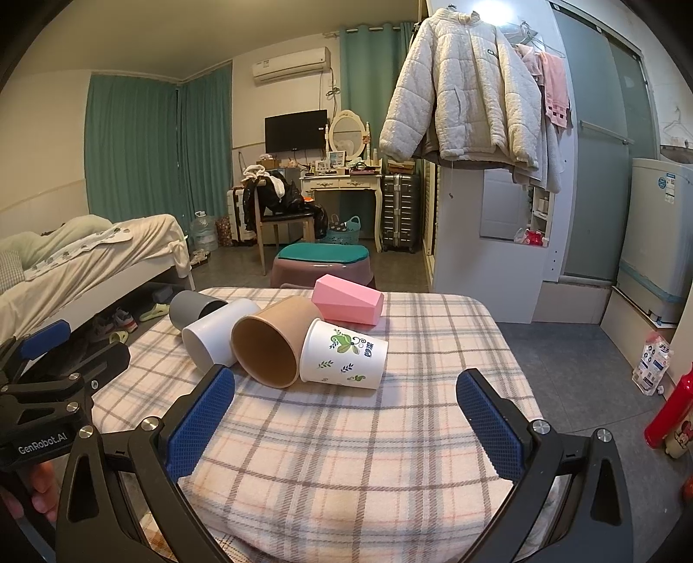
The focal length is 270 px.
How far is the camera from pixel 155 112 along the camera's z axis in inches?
85.98

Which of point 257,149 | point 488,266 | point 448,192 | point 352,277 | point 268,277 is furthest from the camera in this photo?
point 257,149

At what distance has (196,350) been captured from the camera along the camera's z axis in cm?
27.8

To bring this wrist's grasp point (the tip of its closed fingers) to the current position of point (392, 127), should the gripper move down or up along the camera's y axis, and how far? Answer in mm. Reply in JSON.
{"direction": "up", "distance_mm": 617}

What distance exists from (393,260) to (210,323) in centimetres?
205.0

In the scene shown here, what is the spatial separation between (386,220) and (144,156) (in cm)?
304.8

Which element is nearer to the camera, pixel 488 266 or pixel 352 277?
pixel 352 277

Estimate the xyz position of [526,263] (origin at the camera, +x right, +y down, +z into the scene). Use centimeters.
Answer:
(89.3, -13.4, 110.8)

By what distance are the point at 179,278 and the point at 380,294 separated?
178.6cm

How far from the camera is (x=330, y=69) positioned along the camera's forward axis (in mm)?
2124

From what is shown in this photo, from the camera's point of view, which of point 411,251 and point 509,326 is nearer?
point 509,326

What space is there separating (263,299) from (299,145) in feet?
8.521

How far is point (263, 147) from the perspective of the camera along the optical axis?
2.647 m

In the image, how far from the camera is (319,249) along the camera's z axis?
3.019 feet

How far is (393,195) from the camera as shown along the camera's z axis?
219.8 centimetres

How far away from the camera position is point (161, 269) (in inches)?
56.30

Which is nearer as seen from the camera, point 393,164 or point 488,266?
point 488,266

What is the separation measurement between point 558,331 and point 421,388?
1.417 metres

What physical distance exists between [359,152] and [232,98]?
1851 mm

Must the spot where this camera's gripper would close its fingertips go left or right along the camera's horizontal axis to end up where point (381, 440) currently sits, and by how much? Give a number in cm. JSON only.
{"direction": "right", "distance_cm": 3.0}

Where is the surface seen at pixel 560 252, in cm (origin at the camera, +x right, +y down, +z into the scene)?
(112.6, -19.9, 106.4)

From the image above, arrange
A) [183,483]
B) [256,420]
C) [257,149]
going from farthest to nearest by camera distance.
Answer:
[257,149], [256,420], [183,483]

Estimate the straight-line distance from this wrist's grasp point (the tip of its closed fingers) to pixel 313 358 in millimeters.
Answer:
132

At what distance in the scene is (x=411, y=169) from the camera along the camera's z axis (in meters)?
2.121

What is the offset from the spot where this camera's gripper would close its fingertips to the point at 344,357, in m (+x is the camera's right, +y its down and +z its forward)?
(-0.003, 0.029, 0.124)

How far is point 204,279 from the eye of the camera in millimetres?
1964

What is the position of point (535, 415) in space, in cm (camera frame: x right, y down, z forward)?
(20.0, 13.3, 20.9)
